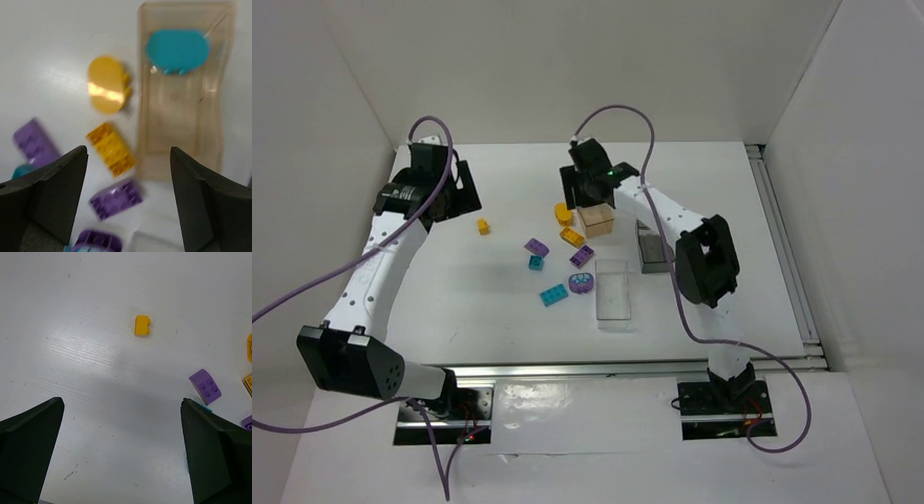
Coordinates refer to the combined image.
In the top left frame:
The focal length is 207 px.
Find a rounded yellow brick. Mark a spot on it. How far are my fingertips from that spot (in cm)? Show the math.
Where the fingertips would meet: pixel (127, 151), depth ≈ 14.9 cm
Rounded yellow brick: pixel (106, 85), depth ≈ 22.2 cm
Forward = object depth − fingertip depth = 22.2 − 14.9 = 7.3 cm
Right of the fingertips ≈ -2.6 cm
Down from the fingertips ≈ -6.1 cm
Total distance = √(forward² + right² + down²) = √(7.3² + (-2.6)² + (-6.1)²) = 9.9 cm
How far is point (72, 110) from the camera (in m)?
0.256
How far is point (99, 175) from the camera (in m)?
0.266
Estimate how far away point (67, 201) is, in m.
0.110
